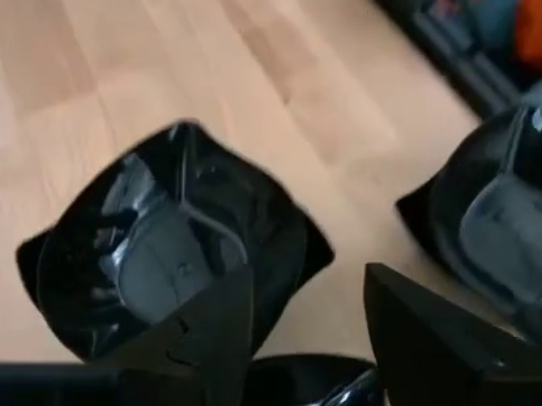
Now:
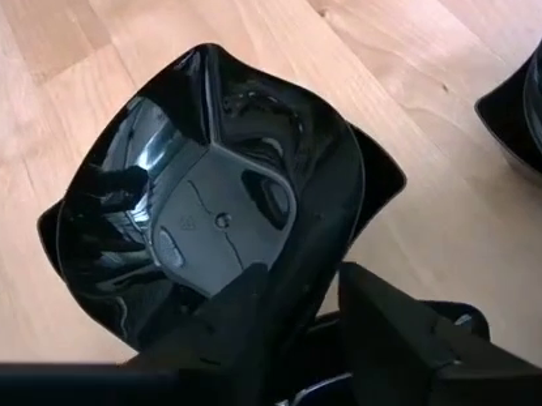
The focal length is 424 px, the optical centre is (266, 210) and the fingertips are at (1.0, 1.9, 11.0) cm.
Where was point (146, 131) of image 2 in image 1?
[138, 188]
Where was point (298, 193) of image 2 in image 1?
[252, 253]
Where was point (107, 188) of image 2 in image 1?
[100, 231]
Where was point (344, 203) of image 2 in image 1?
[291, 263]
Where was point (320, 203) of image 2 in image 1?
[275, 260]
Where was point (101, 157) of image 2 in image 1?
[99, 204]
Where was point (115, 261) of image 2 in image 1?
[97, 296]
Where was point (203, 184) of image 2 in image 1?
[169, 237]
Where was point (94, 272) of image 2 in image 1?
[74, 304]
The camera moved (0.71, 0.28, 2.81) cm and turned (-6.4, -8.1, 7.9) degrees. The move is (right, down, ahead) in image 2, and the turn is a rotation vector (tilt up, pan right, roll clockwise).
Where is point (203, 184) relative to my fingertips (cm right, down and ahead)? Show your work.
Match in image 1: (169, 237)
Lens distortion: small
With the camera's turn undone = (169, 237) rotated by (6.4, 8.1, -7.9) degrees = (232, 198)
Disparity in x = 232 - 203 = 29 px
Pixels from centre = 232 - 266 = -34 px
Depth = (focal length * move right - pixels from centre * move ahead) / disparity = (424 * 0.71 - (-34) * 2.81) / 29 = (301.04 - (-95.54)) / 29 = 396.58 / 29 = 13.7 cm
Right of the camera = (x - centre x) * depth / focal length = (203 - 266) * 13.7 / 424 = -2.0 cm
Down from the camera = (y - centre y) * depth / focal length = (184 - 210) * 13.7 / 424 = -0.8 cm
From the fingertips = (right, down, depth) - fingertips = (-2.0, -0.8, 13.7) - (1.0, 1.9, 11.0) = (-3.0, -2.7, 2.7) cm
Would the fingertips close on that exact spot? no
